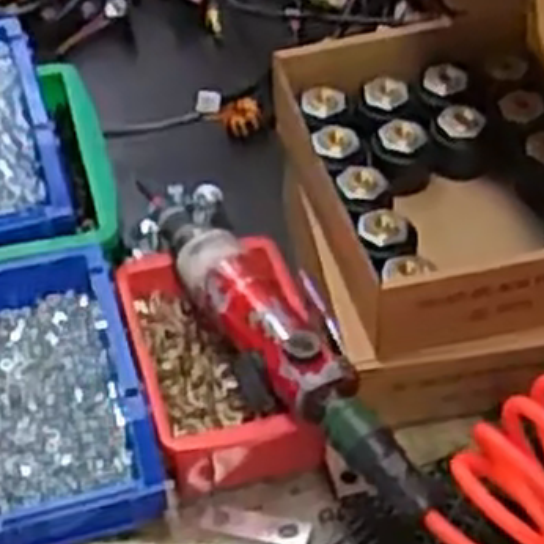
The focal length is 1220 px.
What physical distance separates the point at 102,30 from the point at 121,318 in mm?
349

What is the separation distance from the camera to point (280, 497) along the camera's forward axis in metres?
0.663

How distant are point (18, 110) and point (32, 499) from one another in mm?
242

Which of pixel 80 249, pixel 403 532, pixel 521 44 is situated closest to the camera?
pixel 403 532

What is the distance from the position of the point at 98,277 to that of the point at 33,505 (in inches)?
5.39

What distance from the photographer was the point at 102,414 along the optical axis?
25.99 inches

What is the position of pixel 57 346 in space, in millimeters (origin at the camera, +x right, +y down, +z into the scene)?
(-120, 42, 685)

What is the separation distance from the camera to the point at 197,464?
2.221 ft

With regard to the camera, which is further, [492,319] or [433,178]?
[433,178]

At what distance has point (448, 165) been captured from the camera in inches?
29.67

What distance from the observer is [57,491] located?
25.19 inches

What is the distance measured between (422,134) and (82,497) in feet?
0.977

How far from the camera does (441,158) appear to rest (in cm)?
75.1

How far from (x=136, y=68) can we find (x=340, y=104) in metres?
0.266

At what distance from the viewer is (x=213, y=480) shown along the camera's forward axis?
67.8cm

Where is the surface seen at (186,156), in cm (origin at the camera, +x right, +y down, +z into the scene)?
(-6.1, -8.2, 87.7)

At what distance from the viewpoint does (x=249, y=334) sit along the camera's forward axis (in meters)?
0.644

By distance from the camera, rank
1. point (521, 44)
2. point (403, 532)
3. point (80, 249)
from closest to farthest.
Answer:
1. point (403, 532)
2. point (80, 249)
3. point (521, 44)

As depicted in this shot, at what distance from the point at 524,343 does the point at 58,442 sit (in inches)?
10.21

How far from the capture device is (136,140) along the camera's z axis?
86.2cm

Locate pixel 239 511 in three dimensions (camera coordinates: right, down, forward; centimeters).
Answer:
(-1.8, 13.1, 65.9)

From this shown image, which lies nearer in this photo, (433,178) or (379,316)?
(379,316)

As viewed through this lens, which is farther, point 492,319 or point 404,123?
point 404,123
